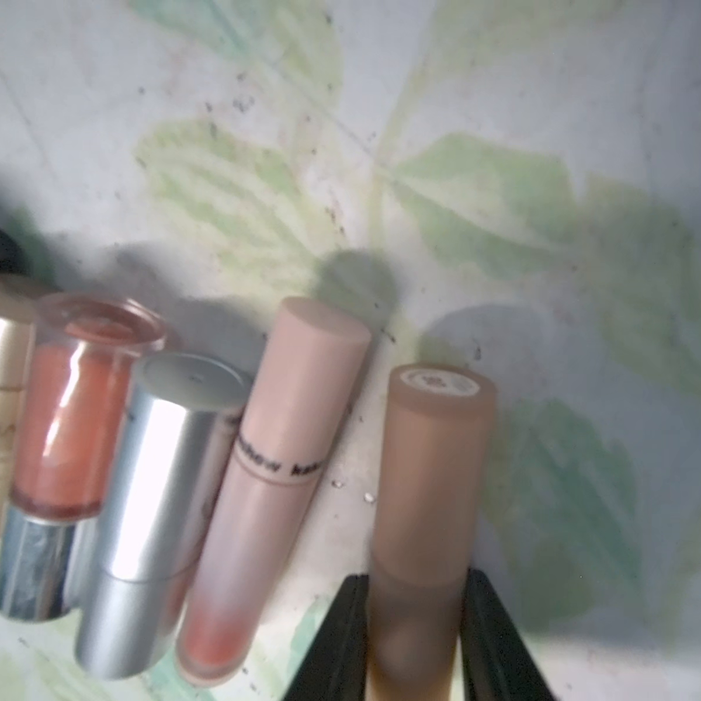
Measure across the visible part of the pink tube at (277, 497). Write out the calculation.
Physical size ≈ 1.9 cm
Opposite edges: (223, 480), (309, 508)
Apparent size = √((309 − 223)² + (508 − 480)²) = 90 px
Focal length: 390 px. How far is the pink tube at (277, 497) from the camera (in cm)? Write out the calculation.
Depth = focal length × physical size ÷ apparent size = 390 × 1.9 ÷ 90 = 8.2 cm
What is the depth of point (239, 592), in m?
0.087
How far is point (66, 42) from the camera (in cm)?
8.2
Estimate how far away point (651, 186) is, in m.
0.071
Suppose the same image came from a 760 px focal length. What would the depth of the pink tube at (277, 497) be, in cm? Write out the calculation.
Depth = focal length × physical size ÷ apparent size = 760 × 1.9 ÷ 90 = 16.0 cm
